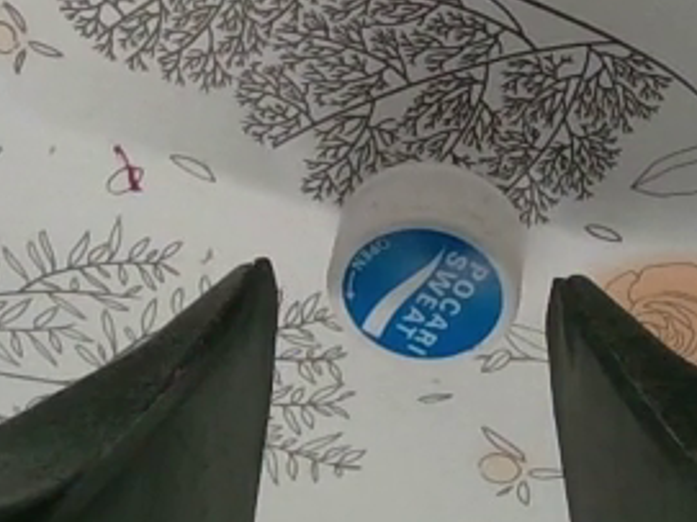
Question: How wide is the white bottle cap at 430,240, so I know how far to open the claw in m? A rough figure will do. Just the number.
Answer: 0.03

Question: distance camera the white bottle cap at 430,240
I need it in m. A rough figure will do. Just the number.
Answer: 0.15

